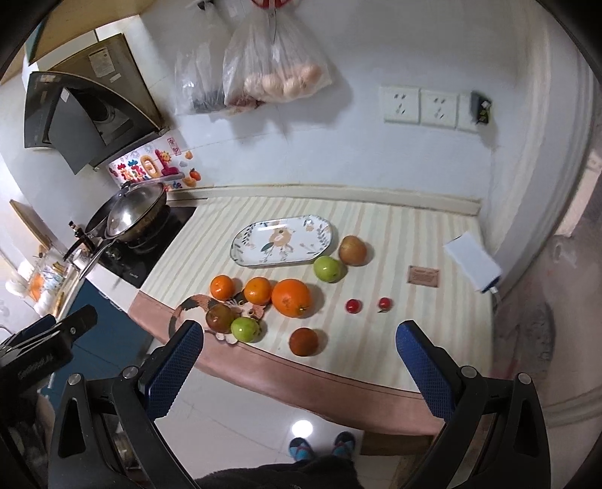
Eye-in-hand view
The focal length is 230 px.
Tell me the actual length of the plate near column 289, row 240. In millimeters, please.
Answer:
277
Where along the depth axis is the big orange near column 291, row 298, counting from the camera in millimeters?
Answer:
442
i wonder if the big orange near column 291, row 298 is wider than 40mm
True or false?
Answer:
True
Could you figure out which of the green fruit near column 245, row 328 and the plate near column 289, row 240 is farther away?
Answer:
plate
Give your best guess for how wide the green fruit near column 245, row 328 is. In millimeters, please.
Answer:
56
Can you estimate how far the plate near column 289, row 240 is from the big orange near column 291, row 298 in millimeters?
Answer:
216
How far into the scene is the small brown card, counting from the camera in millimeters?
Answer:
470
